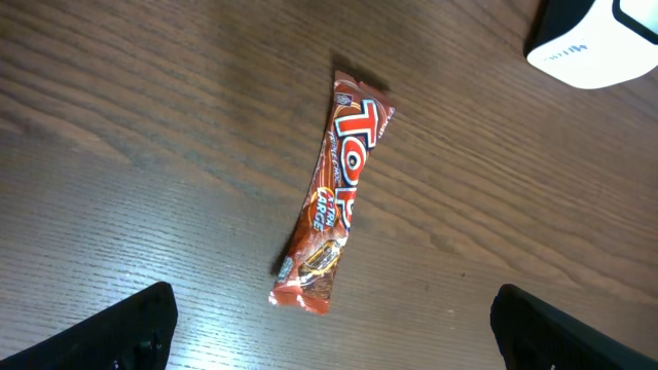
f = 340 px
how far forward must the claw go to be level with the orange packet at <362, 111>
6 in along the approach axis.

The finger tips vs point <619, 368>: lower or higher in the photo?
The finger tips are higher in the photo.

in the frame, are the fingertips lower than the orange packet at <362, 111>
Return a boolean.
True.

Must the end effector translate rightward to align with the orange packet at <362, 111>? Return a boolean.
True

